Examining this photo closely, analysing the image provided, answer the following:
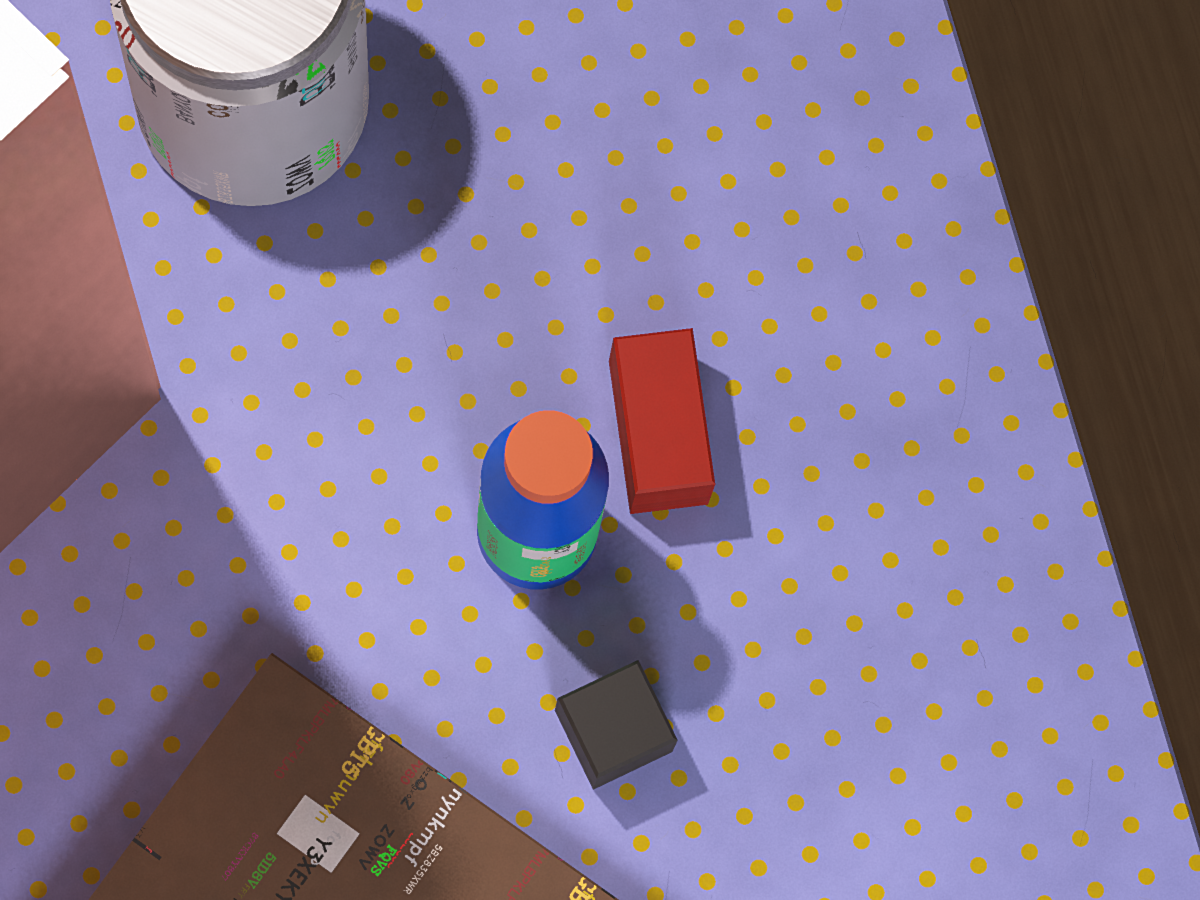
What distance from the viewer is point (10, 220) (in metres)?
1.096

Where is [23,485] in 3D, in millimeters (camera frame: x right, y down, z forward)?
(-207, 13, 1344)

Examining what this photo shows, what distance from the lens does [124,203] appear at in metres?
1.425

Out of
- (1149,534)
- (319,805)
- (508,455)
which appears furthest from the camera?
(1149,534)

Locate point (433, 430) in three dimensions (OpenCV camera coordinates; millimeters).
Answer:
(-63, -7, 1411)

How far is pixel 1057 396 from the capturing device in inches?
56.13

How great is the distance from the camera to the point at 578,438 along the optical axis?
127.8 cm

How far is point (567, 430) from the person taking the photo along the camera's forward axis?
1.278 meters

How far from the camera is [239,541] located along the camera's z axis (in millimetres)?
1398

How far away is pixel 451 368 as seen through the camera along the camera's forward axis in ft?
4.649

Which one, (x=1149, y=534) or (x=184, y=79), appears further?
(x=1149, y=534)

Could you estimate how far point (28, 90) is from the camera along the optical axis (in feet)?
3.402

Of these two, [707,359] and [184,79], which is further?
[707,359]

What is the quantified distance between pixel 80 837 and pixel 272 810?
0.238 feet

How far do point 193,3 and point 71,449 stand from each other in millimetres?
177

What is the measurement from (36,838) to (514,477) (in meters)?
0.242

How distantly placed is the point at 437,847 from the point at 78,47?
1.117 feet
